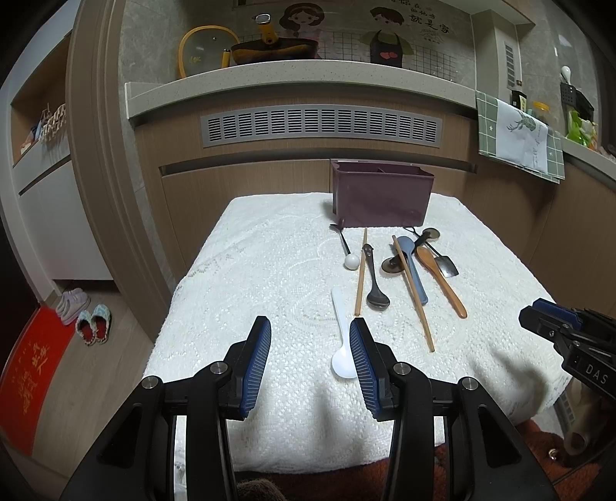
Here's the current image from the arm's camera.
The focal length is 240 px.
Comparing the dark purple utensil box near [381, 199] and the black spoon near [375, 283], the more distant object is the dark purple utensil box.
